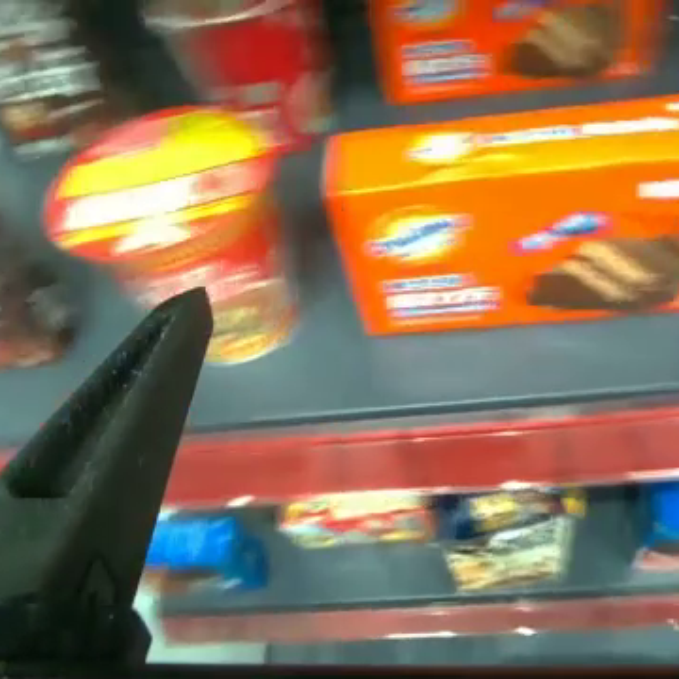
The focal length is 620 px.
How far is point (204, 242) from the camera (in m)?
0.253
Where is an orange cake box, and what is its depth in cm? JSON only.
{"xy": [572, 214], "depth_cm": 25.9}
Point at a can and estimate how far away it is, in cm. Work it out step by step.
Location: (161, 206)
Edge pixels: (97, 142), (290, 287)
Span in pixels = √((290 − 97)² + (287 − 142)²) = 241 px
Real span ≈ 10.8 cm
Distance = focal length × real span ÷ span in pixels = 620 × 10.8 ÷ 241 = 27.8 cm
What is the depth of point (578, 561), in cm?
64.7
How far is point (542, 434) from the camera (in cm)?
29.8
